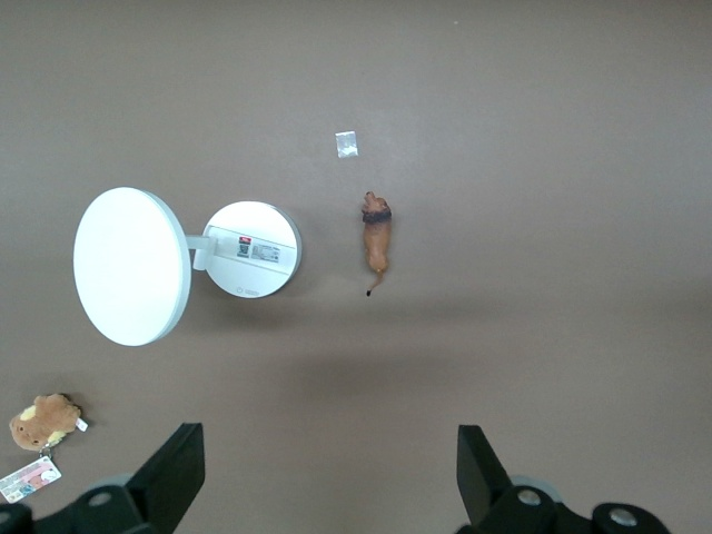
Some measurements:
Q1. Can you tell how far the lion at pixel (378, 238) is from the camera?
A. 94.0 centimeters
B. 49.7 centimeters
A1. B

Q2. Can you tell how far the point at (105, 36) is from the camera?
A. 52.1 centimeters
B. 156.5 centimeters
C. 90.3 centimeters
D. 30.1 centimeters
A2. A

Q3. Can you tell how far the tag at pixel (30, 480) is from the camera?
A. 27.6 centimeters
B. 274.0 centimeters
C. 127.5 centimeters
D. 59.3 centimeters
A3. D

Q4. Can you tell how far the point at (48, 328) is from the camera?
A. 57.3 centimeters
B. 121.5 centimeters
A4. A

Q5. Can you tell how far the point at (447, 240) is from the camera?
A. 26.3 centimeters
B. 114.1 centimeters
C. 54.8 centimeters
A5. C

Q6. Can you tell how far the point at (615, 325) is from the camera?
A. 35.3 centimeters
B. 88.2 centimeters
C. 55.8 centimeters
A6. C

